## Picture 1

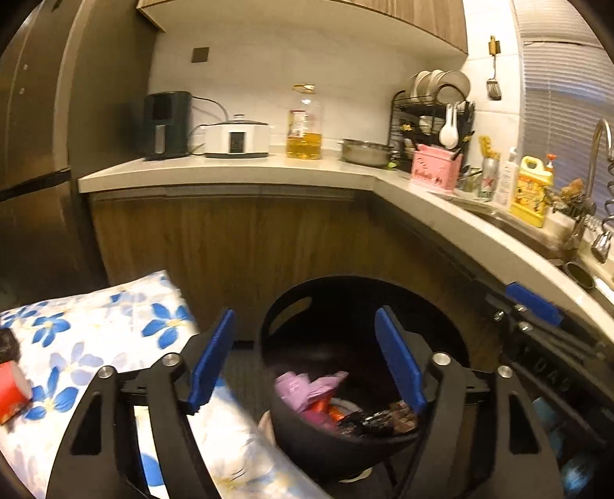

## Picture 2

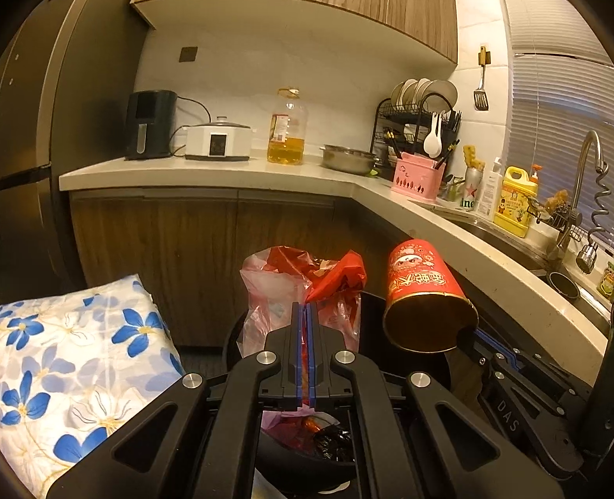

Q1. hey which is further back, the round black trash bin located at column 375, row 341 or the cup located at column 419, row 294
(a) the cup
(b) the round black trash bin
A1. (b) the round black trash bin

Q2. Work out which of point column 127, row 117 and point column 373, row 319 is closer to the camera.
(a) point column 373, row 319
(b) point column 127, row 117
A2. (a) point column 373, row 319

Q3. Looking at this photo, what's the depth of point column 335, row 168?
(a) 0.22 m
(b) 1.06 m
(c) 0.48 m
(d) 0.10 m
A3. (b) 1.06 m

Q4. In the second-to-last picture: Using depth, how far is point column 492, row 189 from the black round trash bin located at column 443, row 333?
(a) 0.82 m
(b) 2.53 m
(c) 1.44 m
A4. (a) 0.82 m

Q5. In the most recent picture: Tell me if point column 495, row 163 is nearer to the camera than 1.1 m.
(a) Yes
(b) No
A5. (a) Yes

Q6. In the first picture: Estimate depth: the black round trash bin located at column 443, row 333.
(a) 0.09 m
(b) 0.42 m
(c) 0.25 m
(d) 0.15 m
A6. (c) 0.25 m

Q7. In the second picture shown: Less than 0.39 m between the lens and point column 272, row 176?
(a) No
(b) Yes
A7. (a) No

